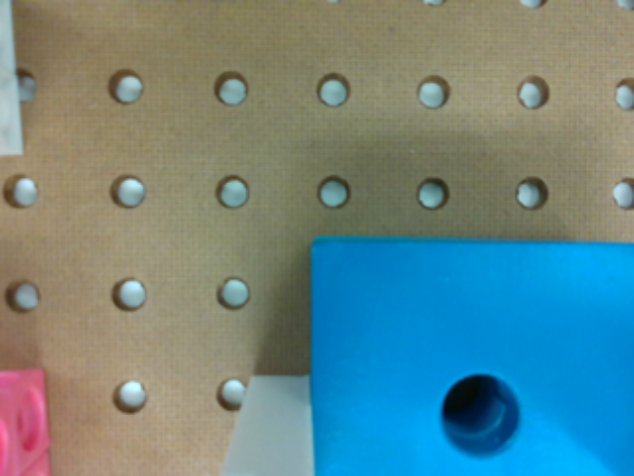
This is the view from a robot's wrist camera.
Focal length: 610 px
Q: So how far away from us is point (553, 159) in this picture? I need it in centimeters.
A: 15.0cm
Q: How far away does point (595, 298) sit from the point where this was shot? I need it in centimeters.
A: 12.1cm
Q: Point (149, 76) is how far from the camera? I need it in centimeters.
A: 14.4cm
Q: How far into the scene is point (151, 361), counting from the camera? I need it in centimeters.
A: 14.6cm
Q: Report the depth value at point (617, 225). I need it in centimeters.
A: 15.2cm
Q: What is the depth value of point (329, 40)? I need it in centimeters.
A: 14.6cm
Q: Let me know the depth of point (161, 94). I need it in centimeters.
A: 14.4cm
